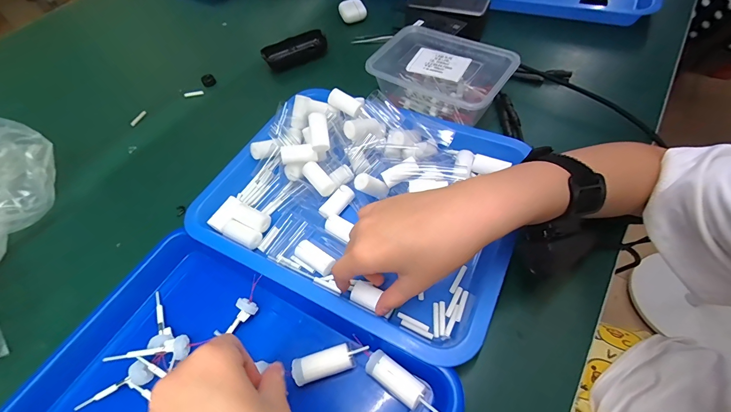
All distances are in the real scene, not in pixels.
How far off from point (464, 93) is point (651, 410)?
440 millimetres

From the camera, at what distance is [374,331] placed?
0.27 meters

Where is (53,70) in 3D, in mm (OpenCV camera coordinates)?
(-696, -302, 728)

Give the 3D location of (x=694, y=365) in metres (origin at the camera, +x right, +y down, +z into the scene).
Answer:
(0.386, 0.187, 0.383)

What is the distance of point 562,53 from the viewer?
525 mm

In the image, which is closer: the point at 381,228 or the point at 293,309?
the point at 381,228

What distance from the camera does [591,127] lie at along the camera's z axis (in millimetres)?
419

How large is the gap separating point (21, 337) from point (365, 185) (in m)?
0.37

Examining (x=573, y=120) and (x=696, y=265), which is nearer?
(x=696, y=265)

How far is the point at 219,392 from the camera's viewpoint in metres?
0.15

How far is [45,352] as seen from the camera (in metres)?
0.32

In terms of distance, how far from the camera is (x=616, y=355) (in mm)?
419

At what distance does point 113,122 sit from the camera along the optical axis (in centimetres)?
51.6

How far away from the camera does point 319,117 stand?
366mm

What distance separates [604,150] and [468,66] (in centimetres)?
19.0

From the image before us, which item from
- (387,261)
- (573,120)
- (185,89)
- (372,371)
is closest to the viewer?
(387,261)

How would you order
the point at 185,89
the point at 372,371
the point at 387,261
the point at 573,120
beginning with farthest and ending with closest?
the point at 185,89 → the point at 573,120 → the point at 372,371 → the point at 387,261

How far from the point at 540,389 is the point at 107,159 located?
0.59 m

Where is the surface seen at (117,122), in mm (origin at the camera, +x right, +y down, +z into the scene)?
(-391, -132, 515)

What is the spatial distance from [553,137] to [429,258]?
0.34 meters

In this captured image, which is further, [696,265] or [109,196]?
[109,196]

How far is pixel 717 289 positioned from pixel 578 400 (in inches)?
8.91

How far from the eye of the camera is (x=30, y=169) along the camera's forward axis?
1.347 feet
